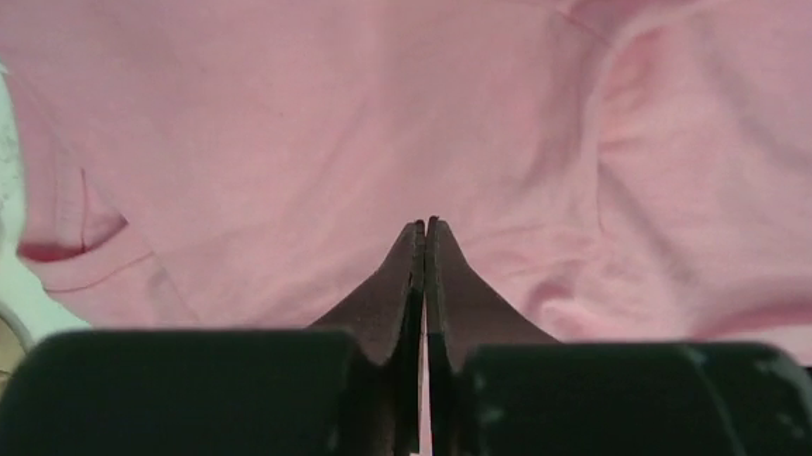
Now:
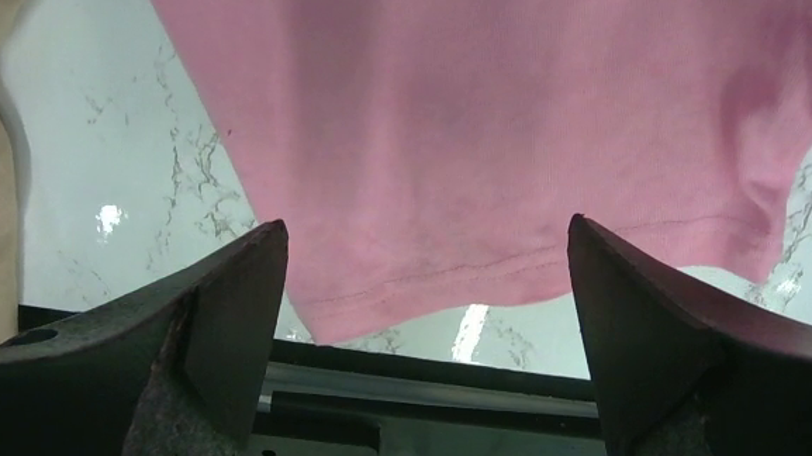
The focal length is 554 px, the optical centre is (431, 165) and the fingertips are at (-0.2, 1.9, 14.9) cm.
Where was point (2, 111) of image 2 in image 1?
[1, 313]
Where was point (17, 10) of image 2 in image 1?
out of view
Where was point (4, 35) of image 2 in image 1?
out of view
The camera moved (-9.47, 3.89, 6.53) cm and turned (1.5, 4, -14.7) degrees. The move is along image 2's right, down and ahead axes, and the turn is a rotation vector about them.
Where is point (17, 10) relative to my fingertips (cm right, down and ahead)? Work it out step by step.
Match in image 1: out of view, so can't triangulate
Depth ≈ 14.5 cm
Right of the camera ≈ -11.0 cm
Down from the camera ≈ -4.1 cm
Offset = (right, down, depth) - fingertips = (-11.0, -4.1, 14.5) - (-0.2, 1.9, 14.9) = (-10.8, -6.0, -0.4) cm
If I closed now, would that point be between the fingertips? no
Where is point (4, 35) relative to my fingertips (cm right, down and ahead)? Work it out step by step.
Match in image 1: out of view, so can't triangulate
Depth ≈ 15.1 cm
Right of the camera ≈ -11.8 cm
Down from the camera ≈ -3.6 cm
Offset = (right, down, depth) - fingertips = (-11.8, -3.6, 15.1) - (-0.2, 1.9, 14.9) = (-11.6, -5.5, 0.2) cm
If I closed now, would that point be between the fingertips? no
